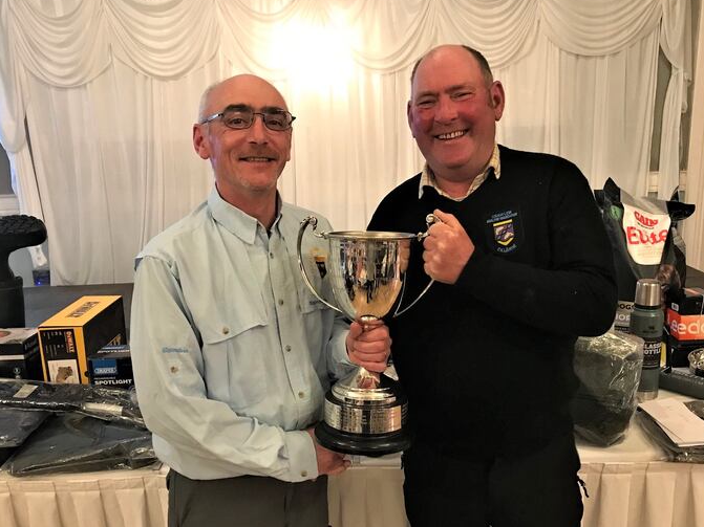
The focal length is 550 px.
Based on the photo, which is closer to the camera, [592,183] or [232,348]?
[232,348]

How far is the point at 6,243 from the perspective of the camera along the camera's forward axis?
174 centimetres

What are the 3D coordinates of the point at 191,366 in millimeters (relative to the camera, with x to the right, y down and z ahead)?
(-288, 185, 1002)

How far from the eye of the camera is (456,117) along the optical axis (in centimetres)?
110

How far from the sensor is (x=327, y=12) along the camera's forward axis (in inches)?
166

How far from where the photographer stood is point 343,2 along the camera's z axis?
4.20m

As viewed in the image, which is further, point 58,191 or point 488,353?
point 58,191

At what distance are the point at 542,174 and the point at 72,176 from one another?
13.9ft

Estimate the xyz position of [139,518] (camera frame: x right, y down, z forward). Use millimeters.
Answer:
(-502, 602, 1316)

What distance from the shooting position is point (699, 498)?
4.25 ft

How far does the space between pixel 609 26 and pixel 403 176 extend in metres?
1.96

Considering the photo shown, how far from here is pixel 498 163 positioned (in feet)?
3.76

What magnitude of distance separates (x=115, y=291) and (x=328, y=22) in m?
2.51

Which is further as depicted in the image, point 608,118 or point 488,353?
point 608,118

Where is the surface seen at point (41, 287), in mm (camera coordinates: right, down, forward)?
(-2190, 171, 3973)

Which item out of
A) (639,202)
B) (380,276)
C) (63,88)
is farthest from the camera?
(63,88)

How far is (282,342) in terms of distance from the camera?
1083mm

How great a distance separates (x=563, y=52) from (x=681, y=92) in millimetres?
978

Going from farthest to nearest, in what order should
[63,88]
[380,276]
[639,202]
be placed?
[63,88], [639,202], [380,276]

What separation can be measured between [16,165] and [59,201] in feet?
1.27

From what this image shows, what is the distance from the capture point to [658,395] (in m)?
1.51

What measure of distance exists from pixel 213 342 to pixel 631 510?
1.09 m

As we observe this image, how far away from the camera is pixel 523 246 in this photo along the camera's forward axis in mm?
1087
